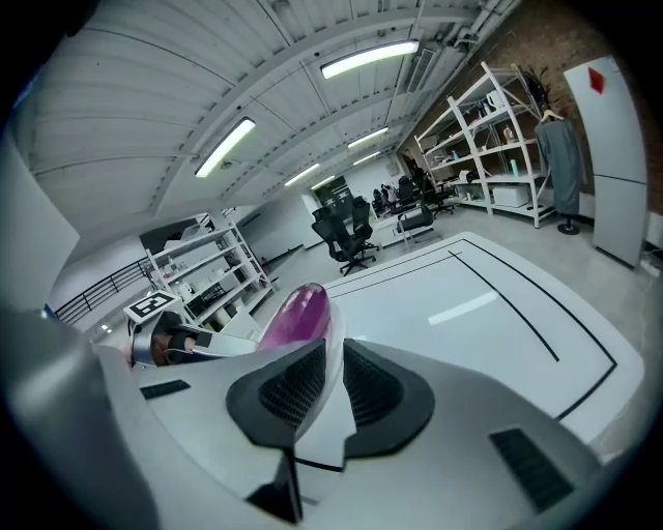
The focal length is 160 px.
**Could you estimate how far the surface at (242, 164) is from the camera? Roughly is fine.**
2.4 m.

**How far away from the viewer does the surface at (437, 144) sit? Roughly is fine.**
2.5 m.

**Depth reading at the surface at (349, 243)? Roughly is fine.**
2.1 m.

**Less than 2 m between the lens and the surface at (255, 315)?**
No.

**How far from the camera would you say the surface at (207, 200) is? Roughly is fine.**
3.0 m.

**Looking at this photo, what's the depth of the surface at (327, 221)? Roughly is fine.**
2.0 m.

